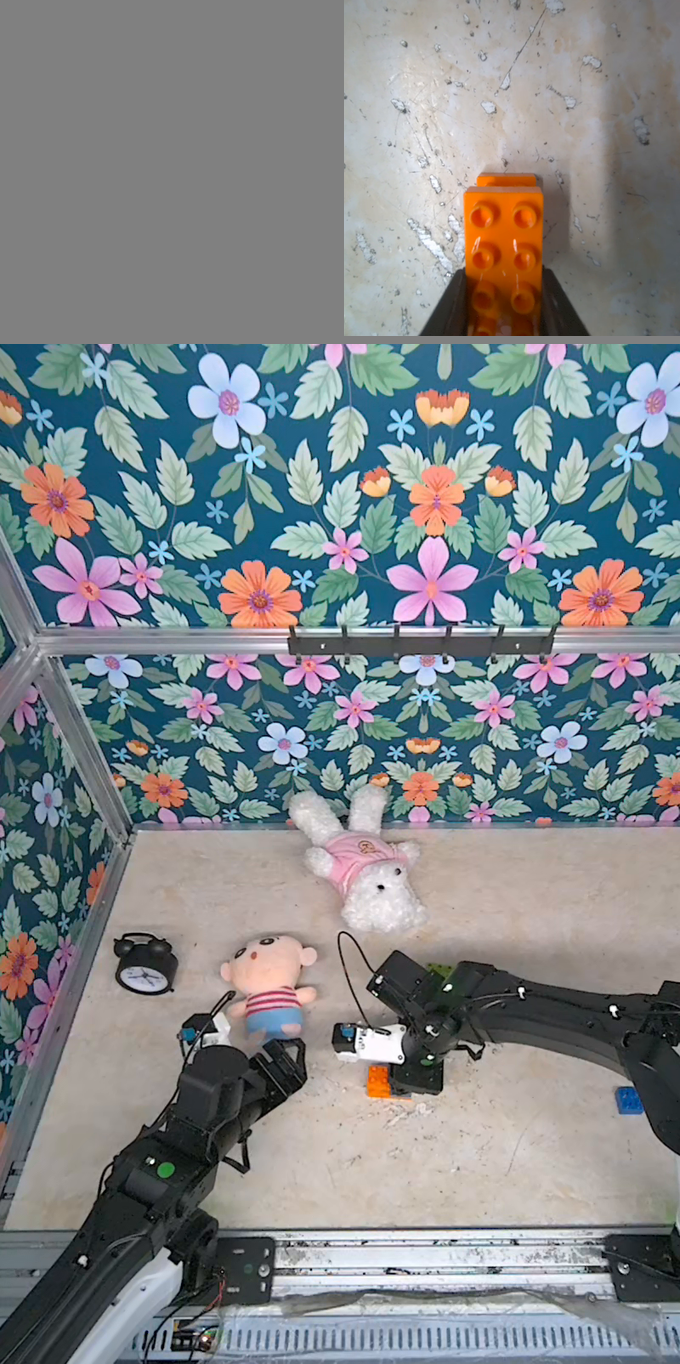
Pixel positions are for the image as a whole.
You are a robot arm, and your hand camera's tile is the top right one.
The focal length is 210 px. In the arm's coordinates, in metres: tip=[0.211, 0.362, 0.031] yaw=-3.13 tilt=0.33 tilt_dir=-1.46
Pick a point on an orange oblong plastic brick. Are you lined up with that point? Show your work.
Orange oblong plastic brick: pixel (503, 248)
Where the gripper would land: (497, 281)
Gap right in the picture ≈ 0.003 m
Gap up in the picture ≈ 0.023 m
Picture right, in the arm's axes = (cos(yaw), sin(yaw)) = (cos(-3.13), sin(-3.13)) = (-1.000, -0.012)
Picture up, in the arm's axes = (-sin(yaw), cos(yaw)) = (0.012, -1.000)
Move = gap right × picture right + gap up × picture up = 0.003 × (-1.000, -0.012) + 0.023 × (0.012, -1.000) = (-0.003, -0.023) m
Goal = tip + move = (0.211, 0.362) + (-0.003, -0.023) = (0.208, 0.339) m
Distance to move = √((-0.003)² + (-0.023)²) = 0.023 m
Lined up (within 0.02 m)? 0.023 ≥ 0.02, so no
